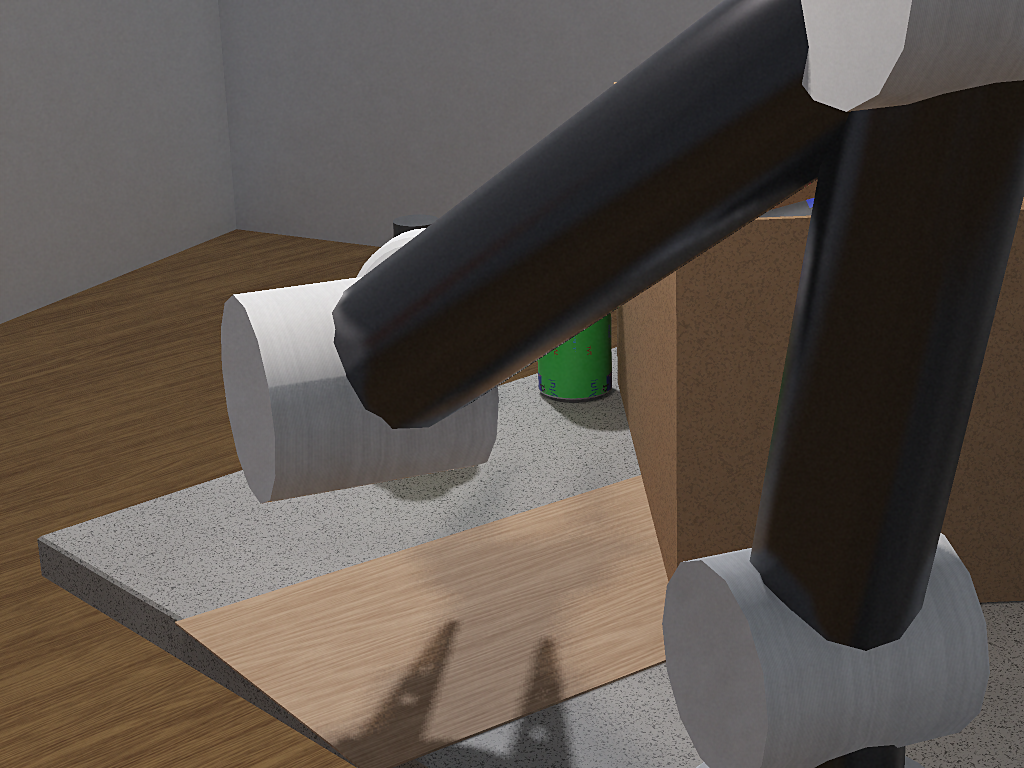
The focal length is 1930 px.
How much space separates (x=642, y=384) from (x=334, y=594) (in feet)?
0.806

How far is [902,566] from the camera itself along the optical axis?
720 mm

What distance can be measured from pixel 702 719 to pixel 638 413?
1.550 feet

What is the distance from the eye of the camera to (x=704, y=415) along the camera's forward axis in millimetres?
1010

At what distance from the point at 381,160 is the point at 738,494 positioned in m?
3.929

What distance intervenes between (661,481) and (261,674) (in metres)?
0.258

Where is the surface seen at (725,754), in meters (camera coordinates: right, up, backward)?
(0.085, -0.147, -0.767)

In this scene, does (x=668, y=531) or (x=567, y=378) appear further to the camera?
(x=567, y=378)

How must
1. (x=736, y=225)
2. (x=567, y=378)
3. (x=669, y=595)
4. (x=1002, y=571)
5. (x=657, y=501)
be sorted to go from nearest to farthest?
(x=736, y=225), (x=669, y=595), (x=1002, y=571), (x=657, y=501), (x=567, y=378)

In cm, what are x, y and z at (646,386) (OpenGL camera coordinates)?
(8.2, -0.2, -117.6)

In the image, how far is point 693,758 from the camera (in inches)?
35.84

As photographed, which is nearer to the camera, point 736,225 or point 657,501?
point 736,225

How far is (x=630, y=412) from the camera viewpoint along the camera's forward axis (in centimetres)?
130.3

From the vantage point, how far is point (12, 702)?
2738mm

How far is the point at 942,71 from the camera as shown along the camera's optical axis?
0.588 m

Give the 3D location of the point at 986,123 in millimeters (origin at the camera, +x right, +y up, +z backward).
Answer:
(151, 83, -613)

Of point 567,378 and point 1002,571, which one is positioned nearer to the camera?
point 1002,571

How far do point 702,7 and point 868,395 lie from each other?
12.342ft

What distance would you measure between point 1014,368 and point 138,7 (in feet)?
13.081

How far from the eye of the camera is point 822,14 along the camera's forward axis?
61.1 centimetres

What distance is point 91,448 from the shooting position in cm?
367.2

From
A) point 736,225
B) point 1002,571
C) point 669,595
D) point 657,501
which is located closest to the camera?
point 736,225

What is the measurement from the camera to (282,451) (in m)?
0.797
